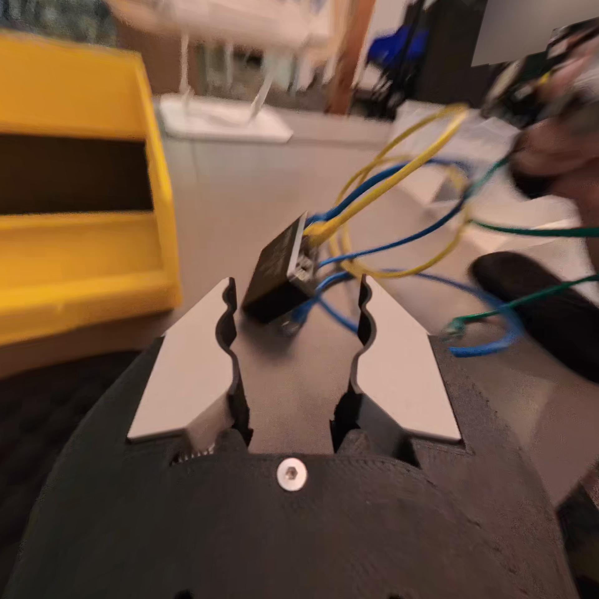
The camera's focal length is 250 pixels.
> What distance separates the black switch near column 278, row 271 from the desk near column 227, row 201?
19.3 cm
> What depth would a depth sensor at the camera report for the spot at pixel column 230, row 370?
7.7 cm
> Need depth of the spot at pixel column 189, row 51 from the camera.
202.2 cm
> Can you tell how far the desk near column 227, row 201 is from the camera?
32.7 cm
> Who's closer to the camera, the spot at pixel column 37, row 240 or the black switch near column 278, row 271?
the black switch near column 278, row 271
